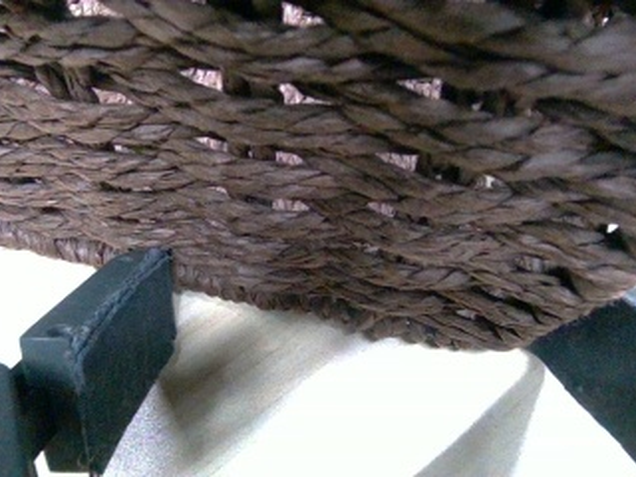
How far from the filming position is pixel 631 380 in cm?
7.2

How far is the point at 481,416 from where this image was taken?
0.099 metres

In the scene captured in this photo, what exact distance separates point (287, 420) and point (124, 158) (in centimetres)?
6.5

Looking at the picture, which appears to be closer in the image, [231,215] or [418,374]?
[231,215]

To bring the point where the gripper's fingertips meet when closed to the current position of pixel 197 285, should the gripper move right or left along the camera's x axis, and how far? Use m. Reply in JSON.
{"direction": "left", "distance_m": 0.036}

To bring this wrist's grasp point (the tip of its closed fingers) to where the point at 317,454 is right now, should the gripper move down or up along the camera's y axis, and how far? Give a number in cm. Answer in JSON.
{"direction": "down", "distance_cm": 4.0}

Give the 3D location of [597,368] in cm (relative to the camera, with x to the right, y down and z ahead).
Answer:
(5.1, 2.4, 7.9)

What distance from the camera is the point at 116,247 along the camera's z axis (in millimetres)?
87

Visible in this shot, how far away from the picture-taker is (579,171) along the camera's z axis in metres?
0.053

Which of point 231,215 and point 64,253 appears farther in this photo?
point 64,253

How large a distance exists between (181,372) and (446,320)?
0.061 meters

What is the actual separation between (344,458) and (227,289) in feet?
0.153

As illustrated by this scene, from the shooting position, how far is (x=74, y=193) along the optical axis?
0.247ft

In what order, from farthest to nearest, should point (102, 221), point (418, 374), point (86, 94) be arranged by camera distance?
point (418, 374) > point (102, 221) > point (86, 94)

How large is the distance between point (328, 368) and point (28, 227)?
0.261 feet

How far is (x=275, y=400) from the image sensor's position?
9.8cm

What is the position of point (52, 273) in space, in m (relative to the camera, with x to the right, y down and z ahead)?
(-0.065, 0.008, 0.104)

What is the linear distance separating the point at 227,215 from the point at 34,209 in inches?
1.73

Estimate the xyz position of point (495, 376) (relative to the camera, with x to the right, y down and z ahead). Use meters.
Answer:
(0.042, 0.033, 0.103)

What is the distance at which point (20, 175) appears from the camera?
0.074 meters

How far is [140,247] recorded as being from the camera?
8.5 cm

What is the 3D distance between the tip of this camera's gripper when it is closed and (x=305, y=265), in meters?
0.031

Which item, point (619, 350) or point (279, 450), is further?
point (279, 450)

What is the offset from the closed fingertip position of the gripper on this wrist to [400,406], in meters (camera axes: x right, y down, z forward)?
(0.011, 0.031, -0.014)

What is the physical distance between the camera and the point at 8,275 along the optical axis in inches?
4.38

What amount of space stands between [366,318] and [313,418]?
2.6 cm

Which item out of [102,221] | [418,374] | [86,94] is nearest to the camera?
[86,94]
